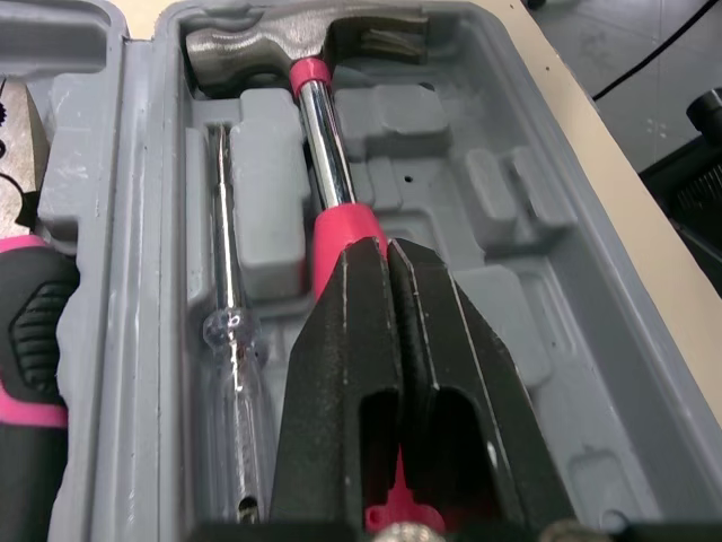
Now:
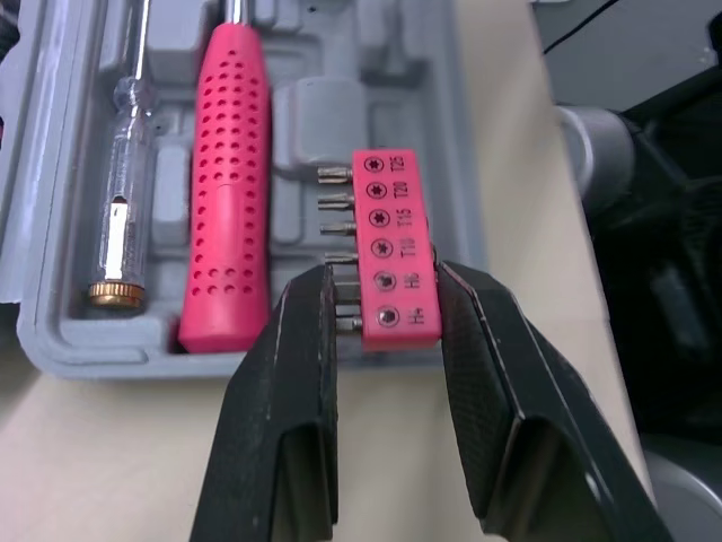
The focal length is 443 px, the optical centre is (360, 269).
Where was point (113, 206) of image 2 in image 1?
[239, 515]
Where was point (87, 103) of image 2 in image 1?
[178, 357]
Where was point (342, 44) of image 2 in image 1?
[456, 217]
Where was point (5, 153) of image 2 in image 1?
[77, 465]
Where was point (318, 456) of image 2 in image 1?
on the gripper
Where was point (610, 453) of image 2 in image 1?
on the gripper
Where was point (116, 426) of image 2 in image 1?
out of view
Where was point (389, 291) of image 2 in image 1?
out of view
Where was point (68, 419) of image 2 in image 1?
out of view
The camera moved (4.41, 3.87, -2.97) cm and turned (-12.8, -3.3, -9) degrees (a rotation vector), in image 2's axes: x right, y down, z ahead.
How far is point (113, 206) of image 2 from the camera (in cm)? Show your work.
Same point in image 1: (239, 515)
Lens distortion: small
Corrected for the turn = (239, 515) rotated by (12.8, 3.3, 9) degrees = (249, 379)
Parallax in y = 379 - 206 = 173 px
Pixels from centre = 379 - 269 = 110 px
Depth = (focal length · move down - pixels from centre · move ahead) / parallax = (443 · 3.87 - 110 · (-2.97)) / 173 = (1714.41 - (-326.7)) / 173 = 2041.11 / 173 = 11.8 cm
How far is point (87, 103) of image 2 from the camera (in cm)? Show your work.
Same point in image 1: (178, 357)
Lens distortion: small
Corrected for the turn = (178, 357) rotated by (12.8, 3.3, 9) degrees = (206, 230)
Parallax in y = 230 - 103 = 127 px
Pixels from centre = 230 - 269 = -39 px
Depth = (focal length · move down - pixels from centre · move ahead) / parallax = (443 · 3.87 - (-39) · (-2.97)) / 127 = (1714.41 - 115.83) / 127 = 1598.58 / 127 = 12.6 cm
